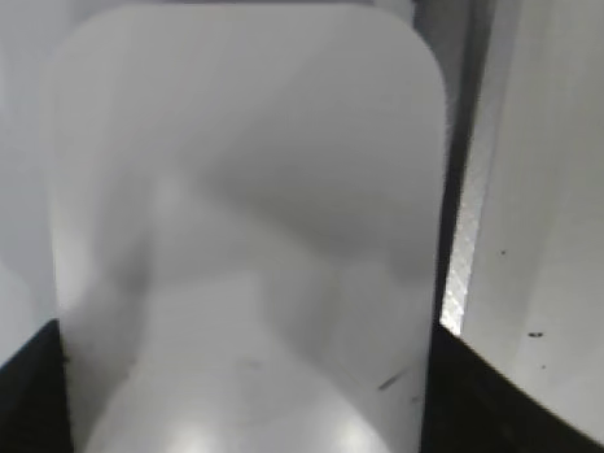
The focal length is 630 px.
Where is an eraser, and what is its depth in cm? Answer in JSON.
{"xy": [248, 197], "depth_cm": 9.7}
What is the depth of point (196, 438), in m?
0.109
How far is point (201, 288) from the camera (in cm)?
10.0
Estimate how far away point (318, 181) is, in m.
0.097
